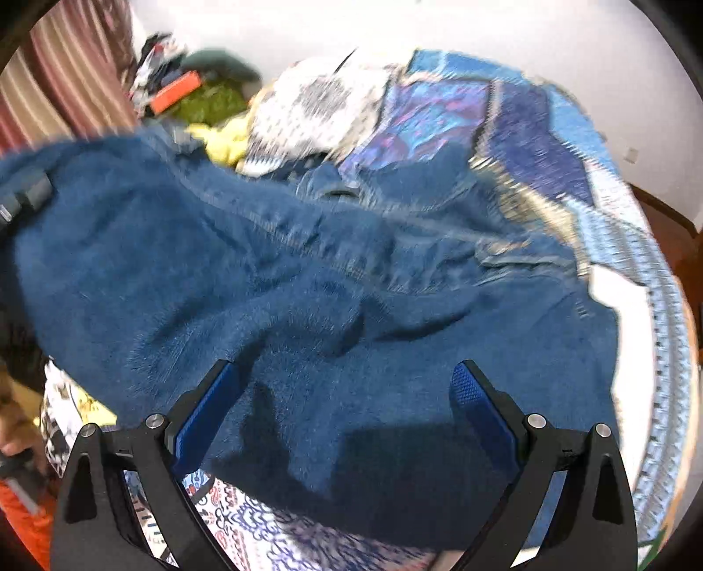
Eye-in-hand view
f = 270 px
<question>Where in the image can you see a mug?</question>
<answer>can't see any mug</answer>
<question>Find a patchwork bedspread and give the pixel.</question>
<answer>(528, 145)</answer>
